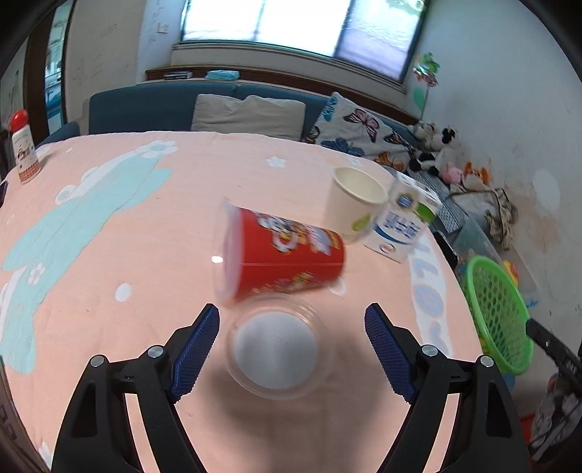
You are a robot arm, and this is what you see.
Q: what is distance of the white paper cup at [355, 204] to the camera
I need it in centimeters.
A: It's 23.8 centimeters away.
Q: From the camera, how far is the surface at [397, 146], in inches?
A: About 42.6 inches from the camera.
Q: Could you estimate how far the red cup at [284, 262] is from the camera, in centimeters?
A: Approximately 17.0 centimeters.
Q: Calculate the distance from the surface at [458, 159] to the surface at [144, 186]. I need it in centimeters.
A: Estimated: 146.3 centimeters.
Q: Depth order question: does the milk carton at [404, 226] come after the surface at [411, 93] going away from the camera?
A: No.
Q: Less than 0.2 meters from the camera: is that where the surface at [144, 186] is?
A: No.
